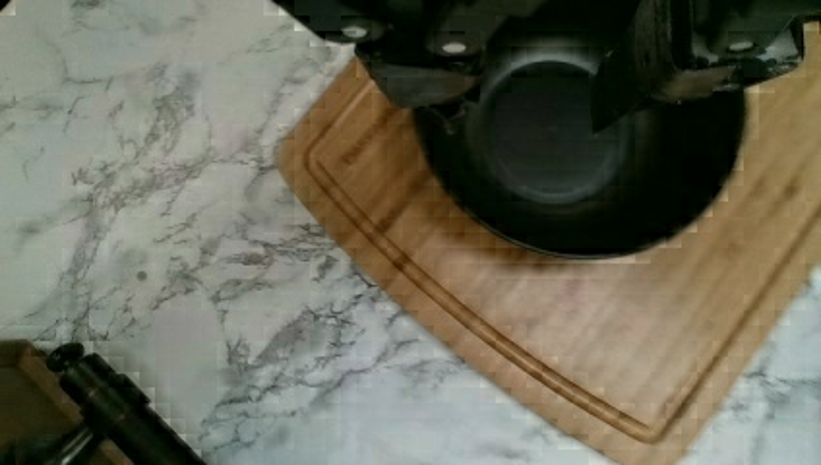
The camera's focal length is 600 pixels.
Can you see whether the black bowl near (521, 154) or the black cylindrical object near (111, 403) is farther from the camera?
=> black bowl
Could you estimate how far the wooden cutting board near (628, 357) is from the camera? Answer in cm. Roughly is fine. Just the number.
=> 35
